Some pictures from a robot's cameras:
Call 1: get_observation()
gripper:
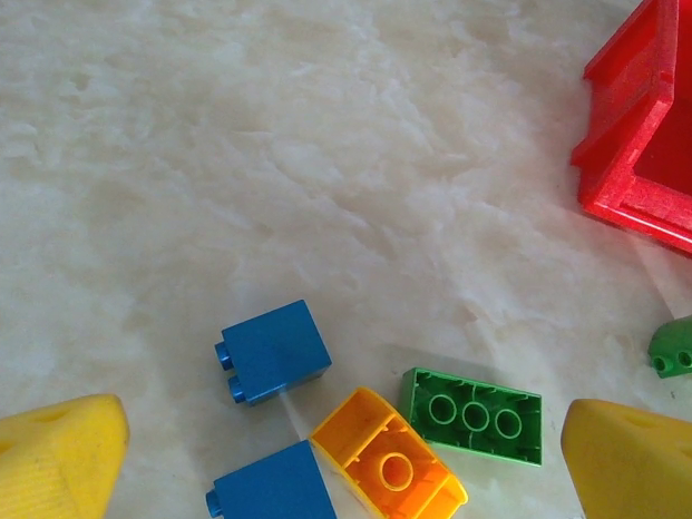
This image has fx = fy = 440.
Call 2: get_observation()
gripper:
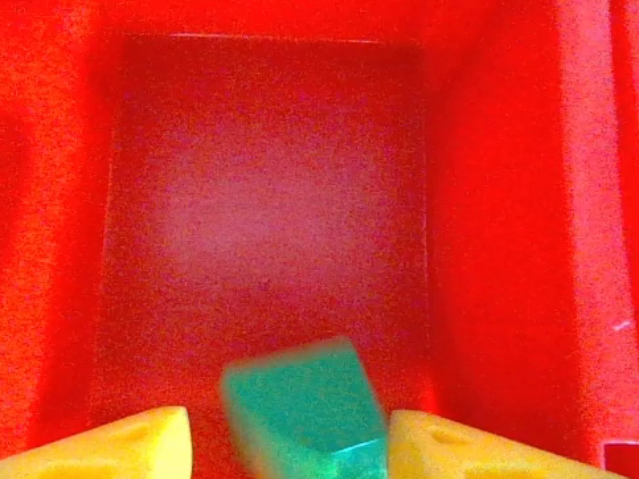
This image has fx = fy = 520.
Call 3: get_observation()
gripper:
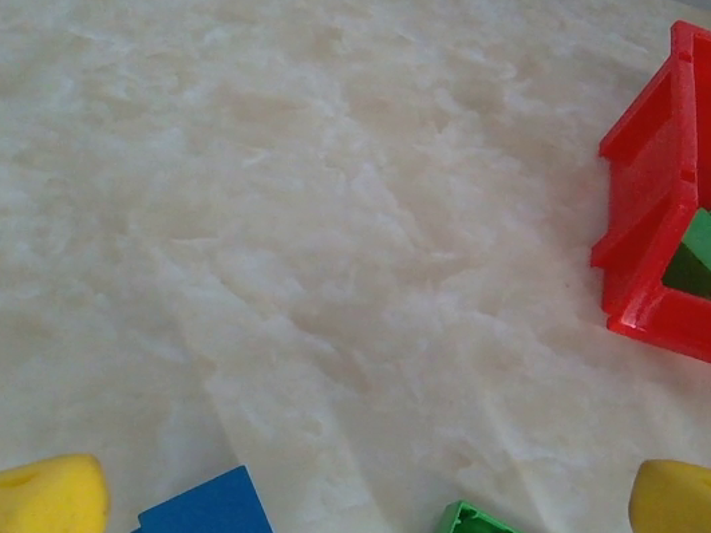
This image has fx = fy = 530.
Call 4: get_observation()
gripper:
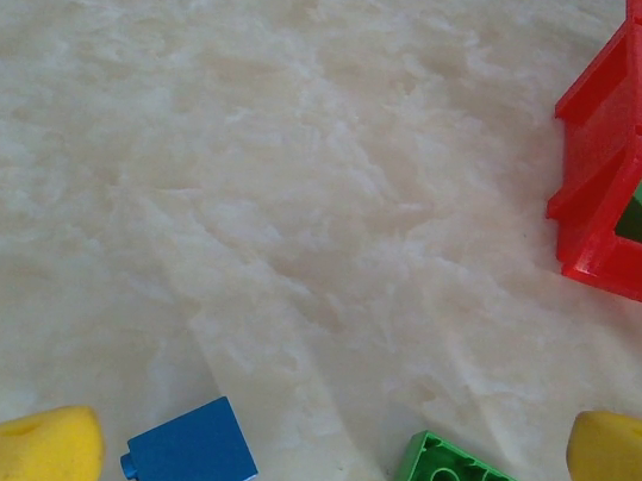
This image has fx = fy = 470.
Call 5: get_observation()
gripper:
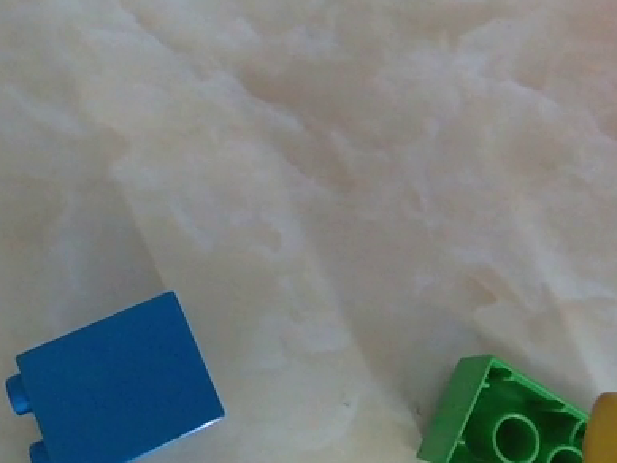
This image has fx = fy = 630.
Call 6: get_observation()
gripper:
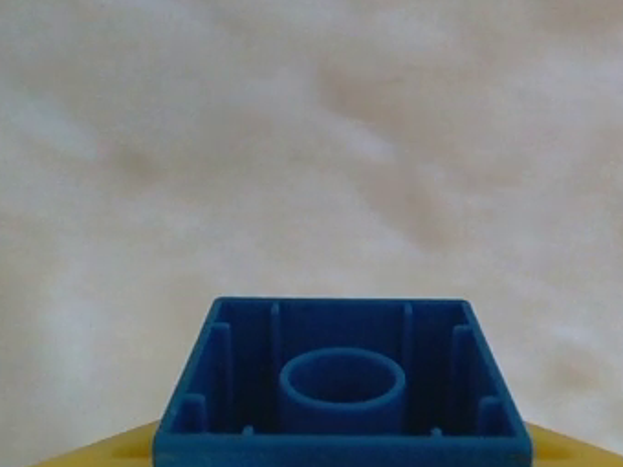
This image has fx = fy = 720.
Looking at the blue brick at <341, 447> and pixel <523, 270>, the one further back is pixel <523, 270>.
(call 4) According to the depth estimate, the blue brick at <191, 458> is 167 millimeters from the camera.
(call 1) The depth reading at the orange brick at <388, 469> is 169 millimeters.
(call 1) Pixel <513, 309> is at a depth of 250 millimeters.
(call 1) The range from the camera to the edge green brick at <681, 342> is 235 millimeters.
